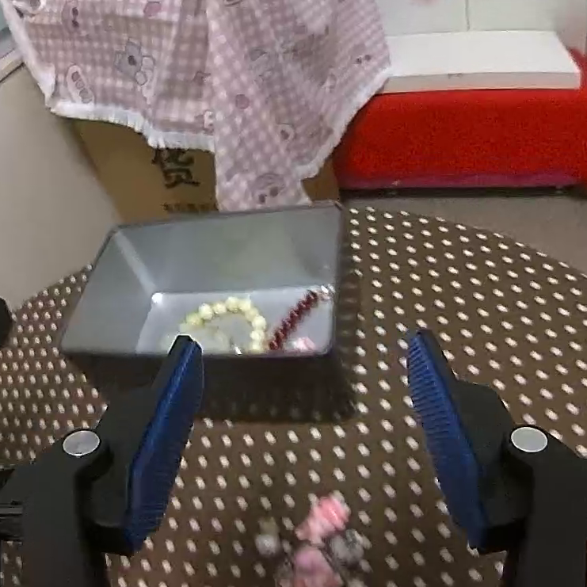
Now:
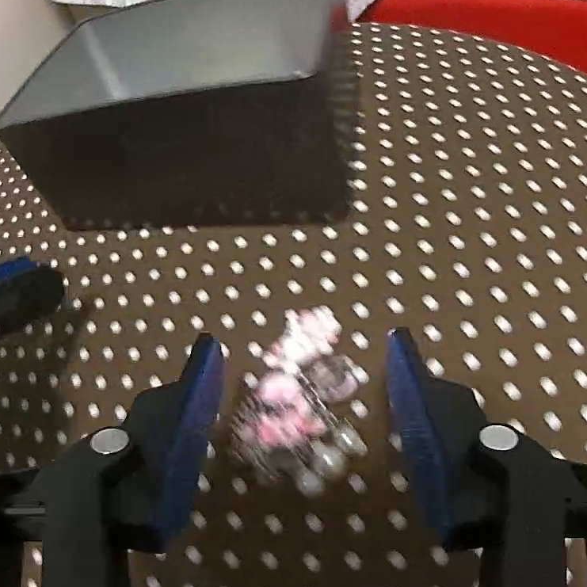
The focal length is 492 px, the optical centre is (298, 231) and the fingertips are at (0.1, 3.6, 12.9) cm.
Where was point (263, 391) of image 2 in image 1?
[296, 557]
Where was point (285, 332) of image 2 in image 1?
[310, 513]
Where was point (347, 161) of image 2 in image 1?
[350, 366]
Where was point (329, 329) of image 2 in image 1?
[341, 511]
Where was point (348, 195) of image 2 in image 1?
[352, 398]
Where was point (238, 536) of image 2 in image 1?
out of view
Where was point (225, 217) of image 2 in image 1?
[255, 414]
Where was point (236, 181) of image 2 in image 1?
[262, 385]
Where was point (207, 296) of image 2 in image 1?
[247, 481]
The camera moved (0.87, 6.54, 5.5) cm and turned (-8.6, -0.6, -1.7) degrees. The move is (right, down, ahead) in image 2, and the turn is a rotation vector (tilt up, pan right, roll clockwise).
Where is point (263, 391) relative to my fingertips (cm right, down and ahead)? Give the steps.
Same point in image 1: (296, 557)
Lens distortion: too large to triangulate
Depth ≈ 14.1 cm
Right of the camera ≈ -1.1 cm
Down from the camera ≈ 4.8 cm
From the fingertips = (right, down, depth) − fingertips = (-1.1, 4.8, 14.1) − (0.1, 3.6, 12.9) = (-1.2, 1.2, 1.2) cm
Between the fingers? maybe
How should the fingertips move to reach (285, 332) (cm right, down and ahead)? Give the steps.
Same point in image 1: (310, 513)
Lens distortion: too large to triangulate
Depth ≈ 16.7 cm
Right of the camera = (x − centre x) × depth ÷ focal length = (285 − 298) × 16.7 ÷ 492 = -0.4 cm
Down from the camera = (y − centre y) × depth ÷ focal length = (332 − 231) × 16.7 ÷ 492 = 3.4 cm
From the fingertips = (right, down, depth) − fingertips = (-0.4, 3.4, 16.7) − (0.1, 3.6, 12.9) = (-0.5, -0.2, 3.8) cm
Between the fingers? no
